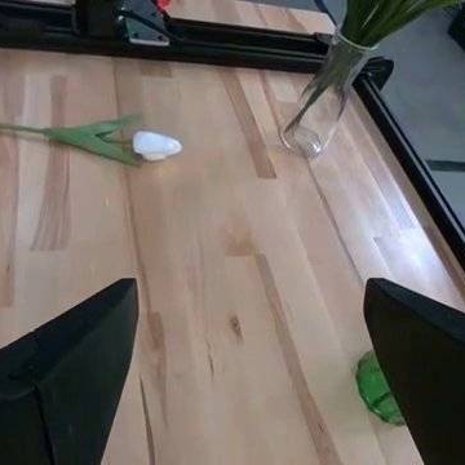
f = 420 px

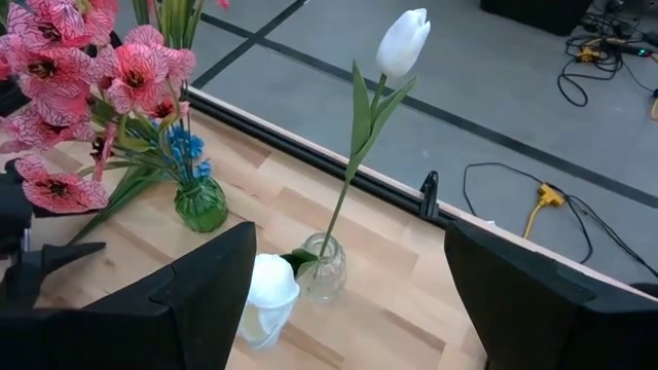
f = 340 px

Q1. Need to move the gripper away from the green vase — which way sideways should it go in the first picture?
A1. left

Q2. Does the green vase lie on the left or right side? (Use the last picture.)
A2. left

